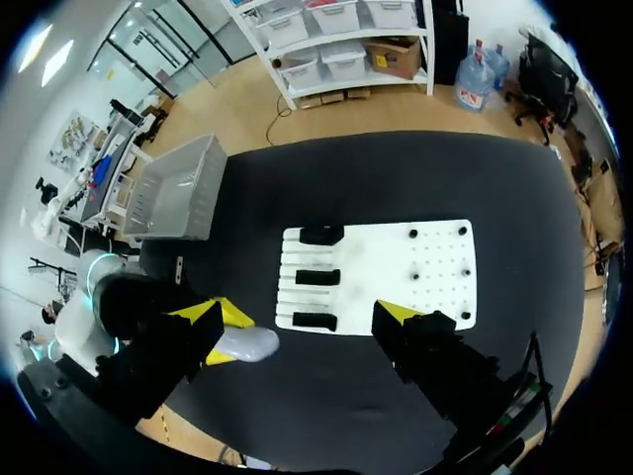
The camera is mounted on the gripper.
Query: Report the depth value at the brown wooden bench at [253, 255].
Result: not visible
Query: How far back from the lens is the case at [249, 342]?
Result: about 141mm
